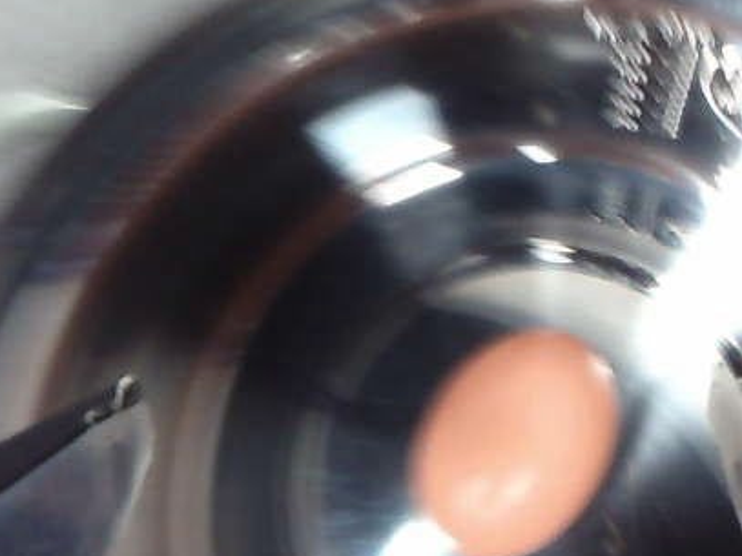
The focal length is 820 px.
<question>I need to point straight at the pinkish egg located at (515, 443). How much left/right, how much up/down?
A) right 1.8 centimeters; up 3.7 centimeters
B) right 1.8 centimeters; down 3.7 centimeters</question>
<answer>B</answer>
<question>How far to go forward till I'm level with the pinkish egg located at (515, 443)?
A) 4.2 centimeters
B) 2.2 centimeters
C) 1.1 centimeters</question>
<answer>A</answer>
